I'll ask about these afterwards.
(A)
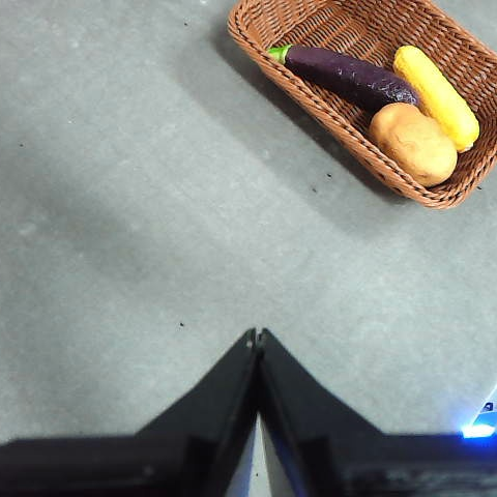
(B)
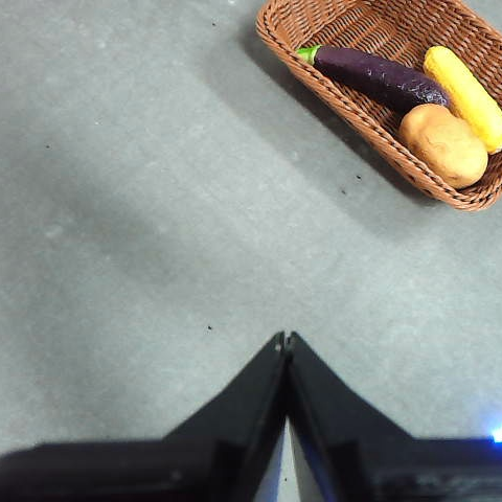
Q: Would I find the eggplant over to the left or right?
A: right
